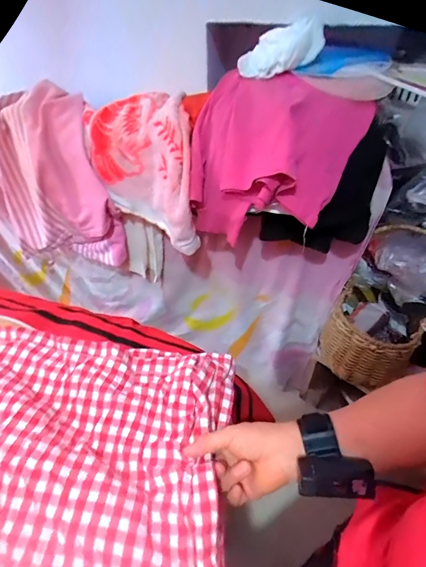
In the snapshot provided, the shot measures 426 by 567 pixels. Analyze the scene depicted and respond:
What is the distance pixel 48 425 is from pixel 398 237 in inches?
26.03

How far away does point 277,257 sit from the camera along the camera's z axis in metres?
0.782

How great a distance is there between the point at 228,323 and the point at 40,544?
0.717 m

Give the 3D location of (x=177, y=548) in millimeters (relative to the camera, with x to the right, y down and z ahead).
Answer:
(-35, 260, 341)

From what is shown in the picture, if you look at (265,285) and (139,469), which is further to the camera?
(265,285)

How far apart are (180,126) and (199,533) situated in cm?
56.6

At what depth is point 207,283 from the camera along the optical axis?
0.910 meters

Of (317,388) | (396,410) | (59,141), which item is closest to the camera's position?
(396,410)

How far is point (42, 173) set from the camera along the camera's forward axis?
73.4 cm

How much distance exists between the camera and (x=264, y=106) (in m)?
0.526

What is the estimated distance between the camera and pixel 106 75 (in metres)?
1.072

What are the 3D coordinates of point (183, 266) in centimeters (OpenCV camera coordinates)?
(-7.3, -4.3, 87.8)

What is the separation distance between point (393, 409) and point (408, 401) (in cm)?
1.8

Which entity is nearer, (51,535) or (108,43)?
(51,535)

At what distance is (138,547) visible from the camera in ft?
1.088

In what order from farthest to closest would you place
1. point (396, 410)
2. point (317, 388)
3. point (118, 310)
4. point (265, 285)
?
point (118, 310) > point (317, 388) > point (265, 285) > point (396, 410)

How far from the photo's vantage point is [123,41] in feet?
3.213

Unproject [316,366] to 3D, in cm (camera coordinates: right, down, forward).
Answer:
(28.9, 23.4, 97.9)

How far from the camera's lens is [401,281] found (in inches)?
27.78

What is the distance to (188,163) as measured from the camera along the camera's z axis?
23.23 inches

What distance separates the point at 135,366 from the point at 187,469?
174 millimetres

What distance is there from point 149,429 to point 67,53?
3.777ft

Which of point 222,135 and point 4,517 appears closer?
point 4,517
